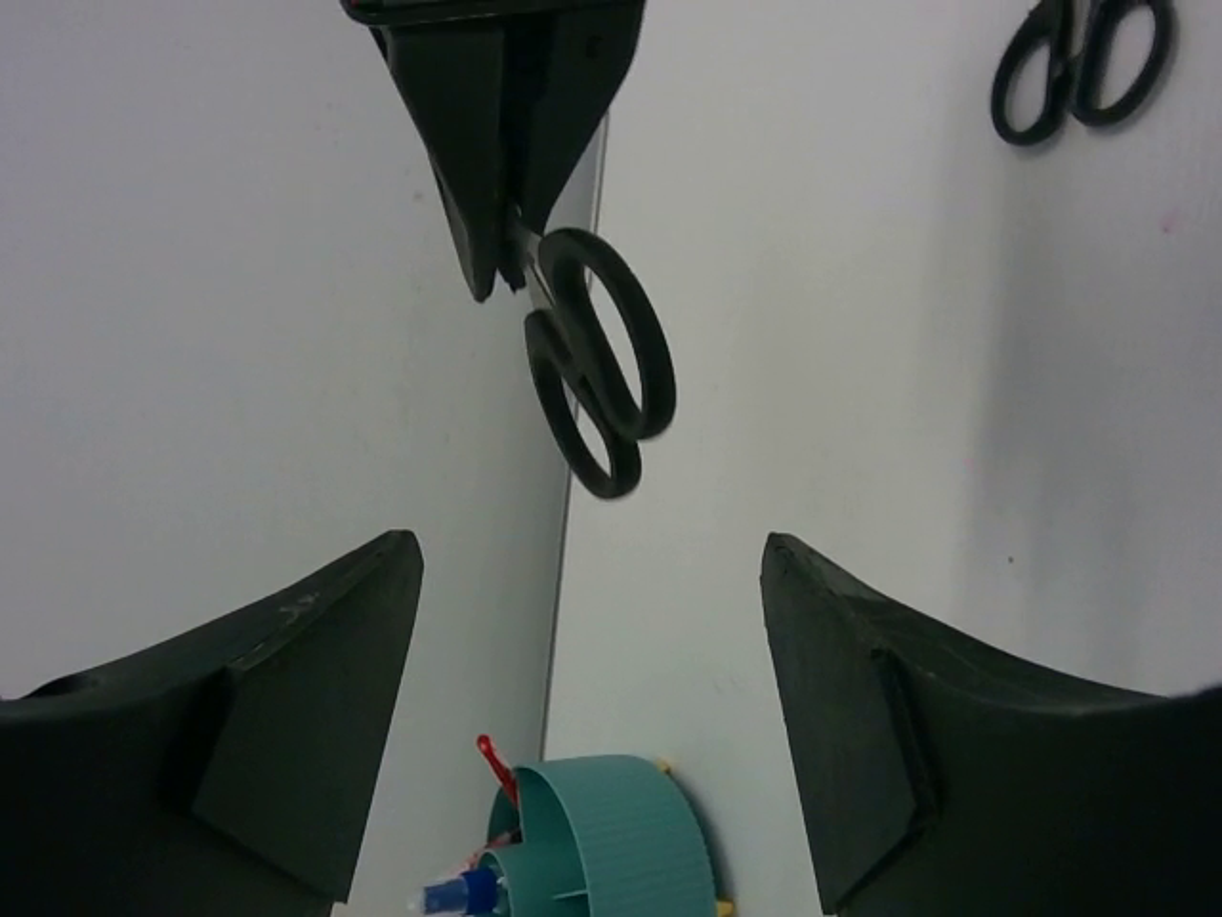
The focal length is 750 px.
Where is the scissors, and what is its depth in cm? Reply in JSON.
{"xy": [1075, 77], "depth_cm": 27.9}
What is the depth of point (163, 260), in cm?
54.1
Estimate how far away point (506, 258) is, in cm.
19.6
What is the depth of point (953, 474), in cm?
31.8
